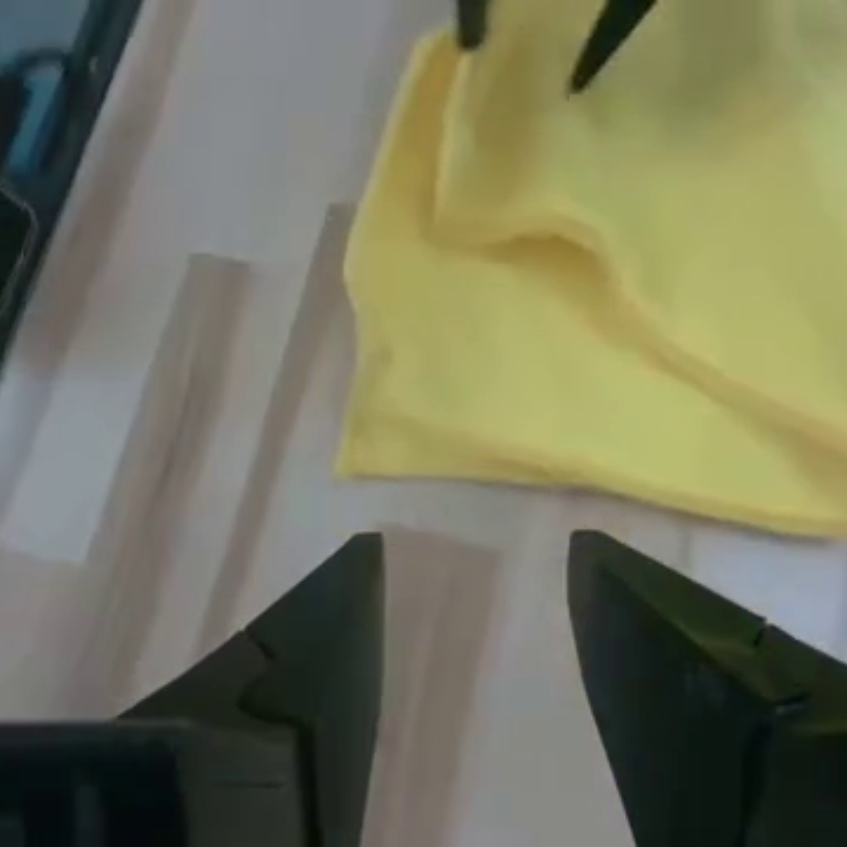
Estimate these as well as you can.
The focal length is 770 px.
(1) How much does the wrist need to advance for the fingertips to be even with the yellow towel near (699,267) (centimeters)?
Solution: 14.5cm
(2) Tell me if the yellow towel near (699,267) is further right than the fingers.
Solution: Yep
